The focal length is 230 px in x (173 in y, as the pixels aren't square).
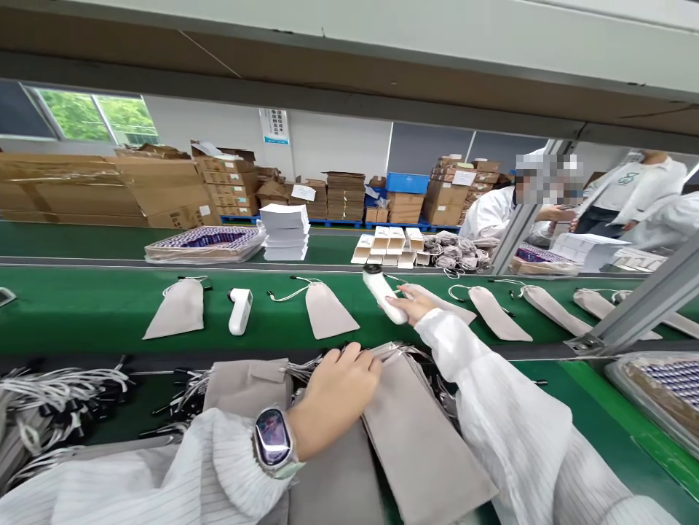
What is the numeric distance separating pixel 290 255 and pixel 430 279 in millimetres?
421

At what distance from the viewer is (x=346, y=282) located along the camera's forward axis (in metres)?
0.62

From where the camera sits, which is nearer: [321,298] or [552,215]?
[321,298]

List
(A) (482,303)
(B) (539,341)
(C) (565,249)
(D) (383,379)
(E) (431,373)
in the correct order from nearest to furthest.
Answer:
(D) (383,379) < (E) (431,373) < (B) (539,341) < (A) (482,303) < (C) (565,249)

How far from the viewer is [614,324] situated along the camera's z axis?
1.064ft

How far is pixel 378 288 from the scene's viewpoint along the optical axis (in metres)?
0.42

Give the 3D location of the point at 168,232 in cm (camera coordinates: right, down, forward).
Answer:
(-81.6, -17.9, 115.8)

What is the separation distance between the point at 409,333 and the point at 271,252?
48.7 centimetres

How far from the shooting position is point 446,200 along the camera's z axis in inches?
123.49

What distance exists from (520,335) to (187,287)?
0.69 meters

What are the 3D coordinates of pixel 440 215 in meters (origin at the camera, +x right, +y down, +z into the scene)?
(1.373, -0.923, 3.251)

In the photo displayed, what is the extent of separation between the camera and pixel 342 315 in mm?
443

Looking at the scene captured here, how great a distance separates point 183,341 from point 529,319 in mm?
679

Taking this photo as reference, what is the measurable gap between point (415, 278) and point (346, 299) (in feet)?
0.71

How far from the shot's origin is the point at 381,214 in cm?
331.3

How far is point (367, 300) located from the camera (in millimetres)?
528

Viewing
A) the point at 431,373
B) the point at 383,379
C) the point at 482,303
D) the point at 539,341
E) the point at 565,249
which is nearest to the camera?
the point at 383,379

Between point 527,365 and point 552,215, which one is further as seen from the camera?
point 552,215

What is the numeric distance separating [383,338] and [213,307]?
0.36m

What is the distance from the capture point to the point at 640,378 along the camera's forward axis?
265mm

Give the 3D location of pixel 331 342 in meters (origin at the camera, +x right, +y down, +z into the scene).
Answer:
(-0.030, 0.182, 0.397)

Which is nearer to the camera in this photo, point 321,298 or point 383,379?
point 383,379

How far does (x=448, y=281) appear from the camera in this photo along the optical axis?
2.040ft
